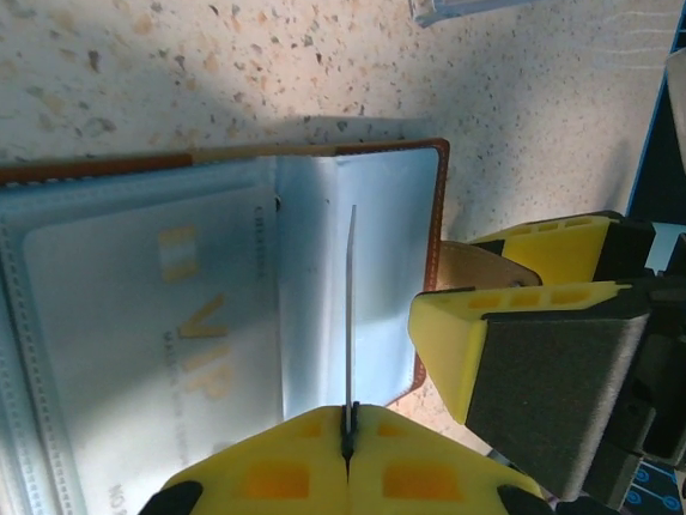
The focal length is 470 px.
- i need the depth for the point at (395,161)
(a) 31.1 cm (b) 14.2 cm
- b
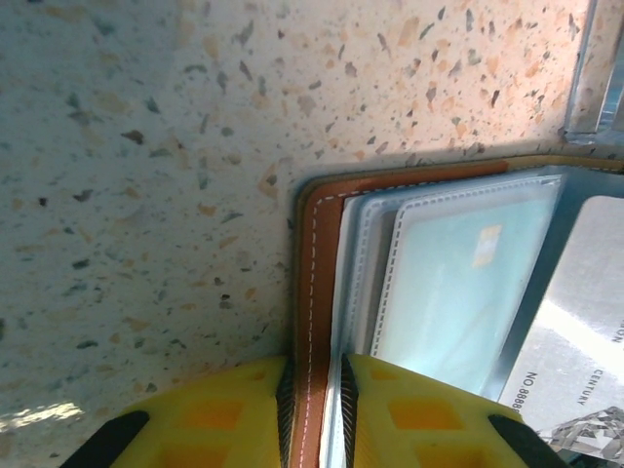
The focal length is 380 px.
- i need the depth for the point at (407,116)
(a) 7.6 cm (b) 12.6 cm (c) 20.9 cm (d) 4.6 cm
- a
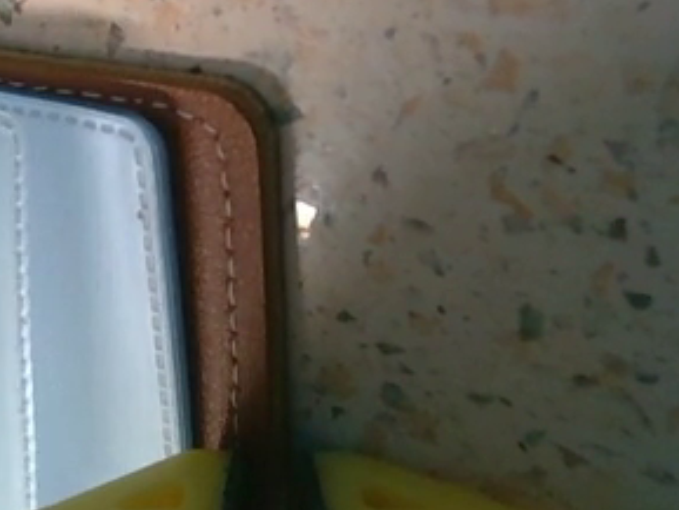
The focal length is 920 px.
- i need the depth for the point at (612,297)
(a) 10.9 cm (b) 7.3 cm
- b
